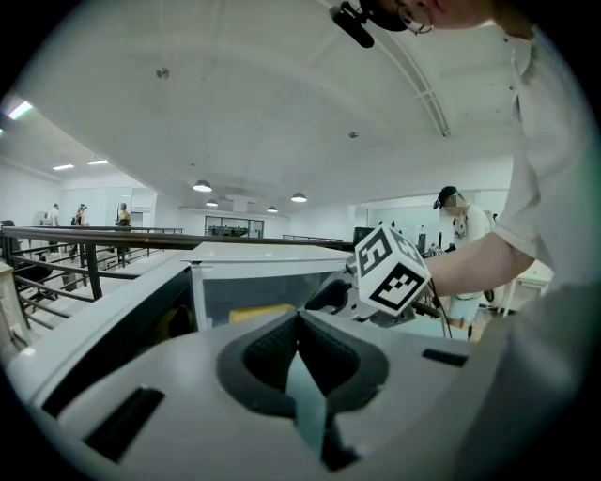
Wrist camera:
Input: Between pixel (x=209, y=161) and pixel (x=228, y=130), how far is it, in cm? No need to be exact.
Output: 146 centimetres
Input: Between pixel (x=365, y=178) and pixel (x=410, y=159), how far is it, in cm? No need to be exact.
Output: 128 centimetres
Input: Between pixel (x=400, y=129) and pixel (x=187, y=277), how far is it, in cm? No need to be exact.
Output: 408 centimetres
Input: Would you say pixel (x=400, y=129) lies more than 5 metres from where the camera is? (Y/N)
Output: N
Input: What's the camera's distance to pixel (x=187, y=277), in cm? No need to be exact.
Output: 16 centimetres
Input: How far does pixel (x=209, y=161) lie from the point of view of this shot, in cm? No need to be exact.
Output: 355 centimetres
